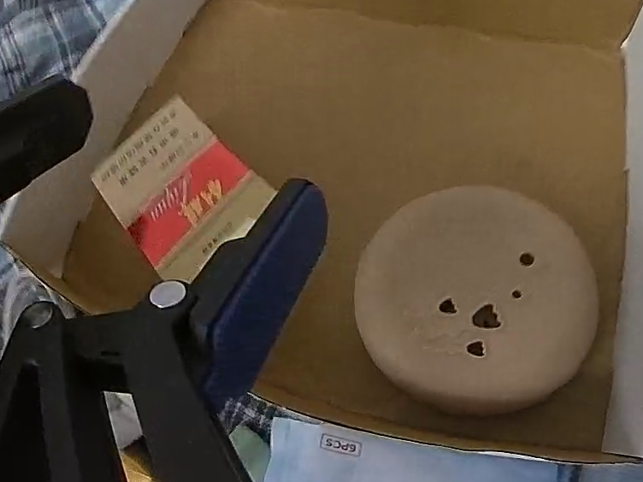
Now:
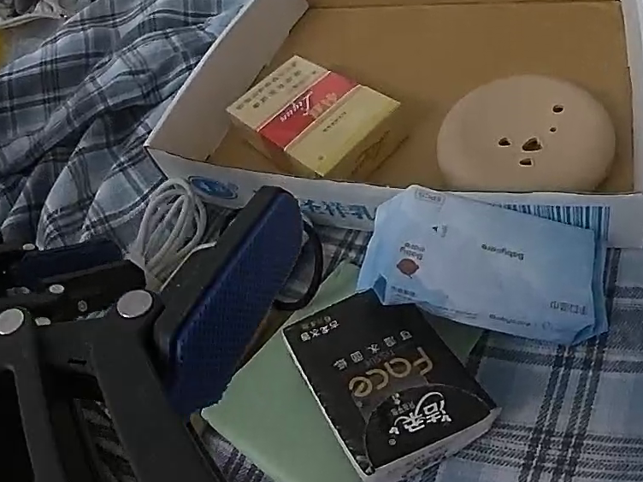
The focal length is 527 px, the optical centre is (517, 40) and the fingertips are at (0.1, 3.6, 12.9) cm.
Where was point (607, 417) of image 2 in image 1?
out of view
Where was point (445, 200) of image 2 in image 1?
[363, 448]
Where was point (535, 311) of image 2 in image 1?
out of view
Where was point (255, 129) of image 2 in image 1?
[121, 223]
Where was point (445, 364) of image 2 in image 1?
out of view
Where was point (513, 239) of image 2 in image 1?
out of view
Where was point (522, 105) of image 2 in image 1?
[479, 247]
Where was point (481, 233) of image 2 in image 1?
out of view
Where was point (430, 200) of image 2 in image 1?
[341, 450]
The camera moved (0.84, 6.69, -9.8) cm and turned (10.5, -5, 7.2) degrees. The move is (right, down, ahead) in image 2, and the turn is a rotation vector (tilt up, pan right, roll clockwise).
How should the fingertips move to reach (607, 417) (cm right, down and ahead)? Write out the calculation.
Match in image 1: out of view, so can't triangulate
Depth by eye ≈ 14.1 cm
Right of the camera ≈ 3.0 cm
Down from the camera ≈ 12.6 cm
Offset = (right, down, depth) − fingertips = (3.0, 12.6, 14.1) − (0.1, 3.6, 12.9) = (2.9, 9.0, 1.2) cm
Between the fingers? no
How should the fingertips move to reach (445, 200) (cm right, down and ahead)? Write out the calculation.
Match in image 1: (363, 448)
Lens distortion: too large to triangulate
Depth by eye ≈ 17.8 cm
Right of the camera ≈ -2.5 cm
Down from the camera ≈ 5.6 cm
Offset = (right, down, depth) − fingertips = (-2.5, 5.6, 17.8) − (0.1, 3.6, 12.9) = (-2.6, 2.0, 4.9) cm
Between the fingers? no
